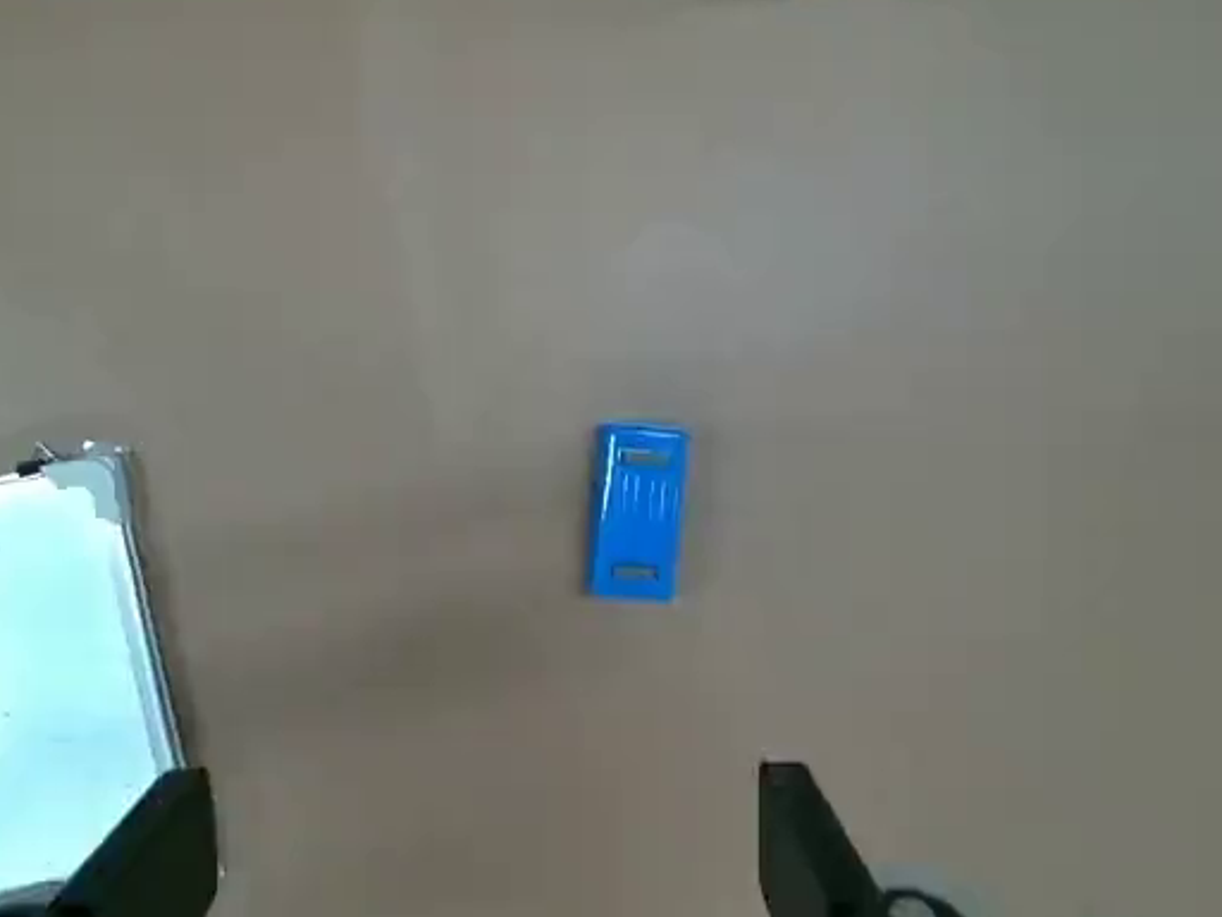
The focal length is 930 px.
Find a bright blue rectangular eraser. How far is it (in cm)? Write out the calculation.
Position in the image: (640, 454)
Endpoints: (629, 597), (644, 423)
Size in pixels = √((644 - 629)² + (597 - 423)²) = 175 px
Physical size ≈ 10.8 cm
Depth = focal length · physical size / size in pixels = 930 · 10.8 / 175 = 57.4 cm
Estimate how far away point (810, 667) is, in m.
0.610
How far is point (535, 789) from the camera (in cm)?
62.1
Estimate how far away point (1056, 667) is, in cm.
60.6
